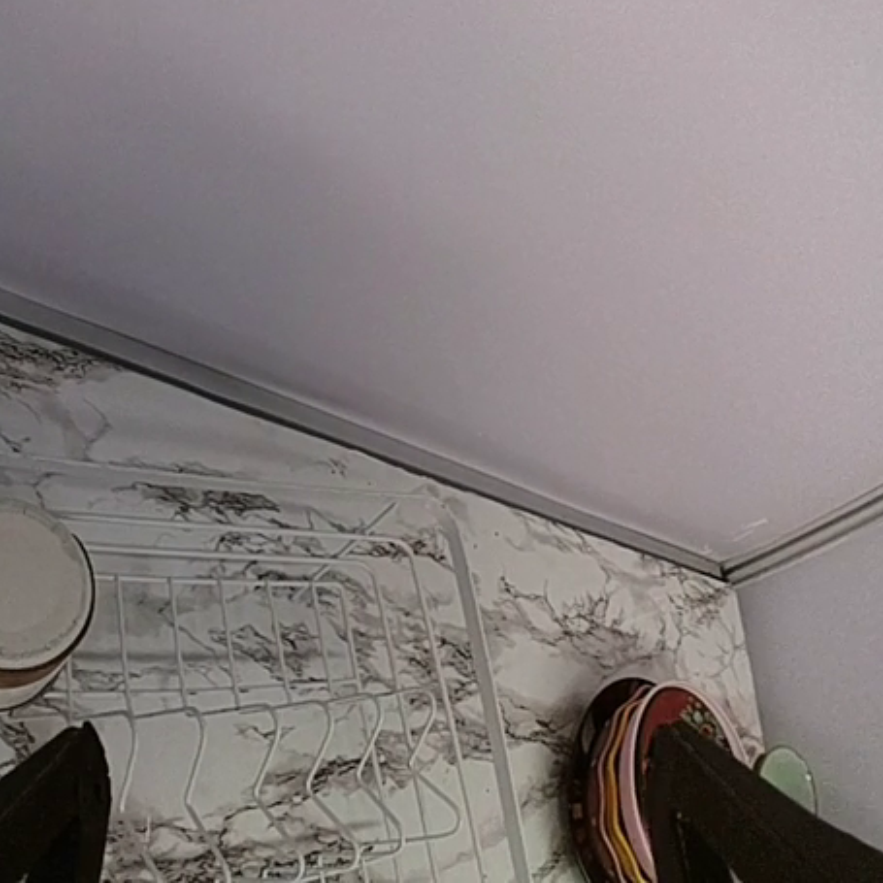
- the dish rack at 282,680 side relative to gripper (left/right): Left
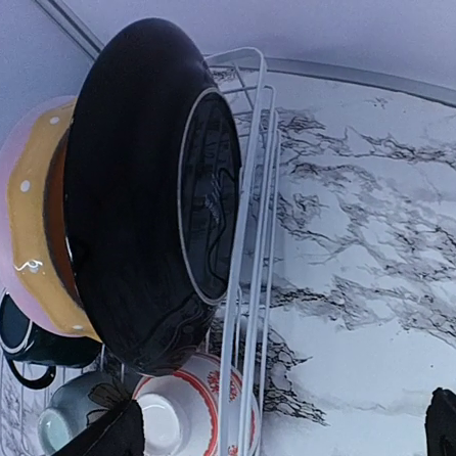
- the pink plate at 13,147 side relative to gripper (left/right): Left
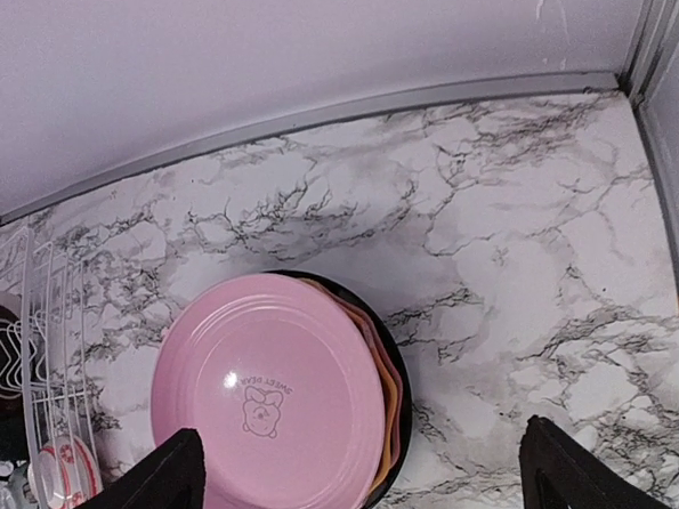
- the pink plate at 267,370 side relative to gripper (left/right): Left
